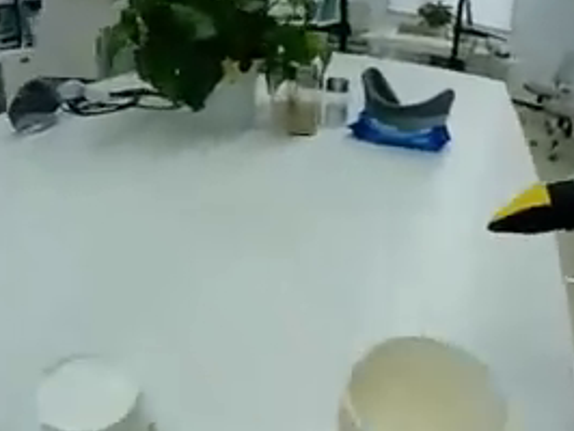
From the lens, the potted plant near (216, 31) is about 0.674 m away.
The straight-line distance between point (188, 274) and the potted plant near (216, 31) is 0.432 m.
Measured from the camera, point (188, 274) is 0.418 m away.
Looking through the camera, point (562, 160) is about 3.428 m away.
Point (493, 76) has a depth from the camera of 2.983 m.
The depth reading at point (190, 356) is 0.325 m.
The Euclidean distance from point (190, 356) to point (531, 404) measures 0.264 m.
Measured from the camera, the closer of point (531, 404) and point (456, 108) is point (531, 404).
